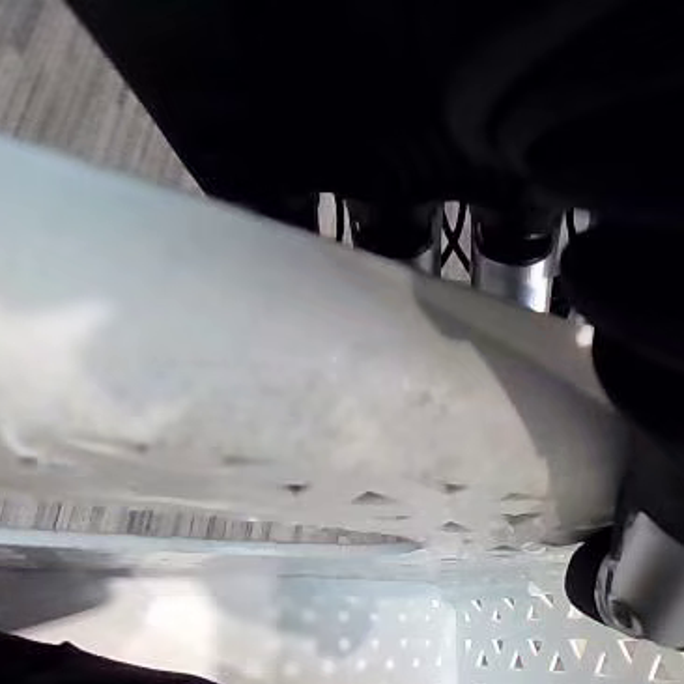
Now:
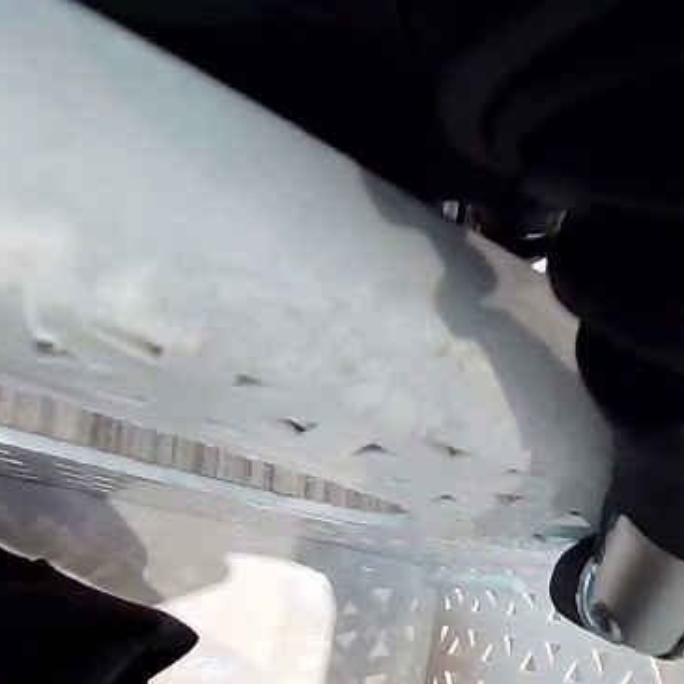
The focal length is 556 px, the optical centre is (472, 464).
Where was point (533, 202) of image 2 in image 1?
on the gripper
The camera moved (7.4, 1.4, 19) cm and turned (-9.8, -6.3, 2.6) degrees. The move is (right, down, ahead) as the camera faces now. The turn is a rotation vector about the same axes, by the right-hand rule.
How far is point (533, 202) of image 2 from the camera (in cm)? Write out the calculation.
Match in image 1: it moves with the camera, so can't triangulate
Estimated depth: about 7.2 cm
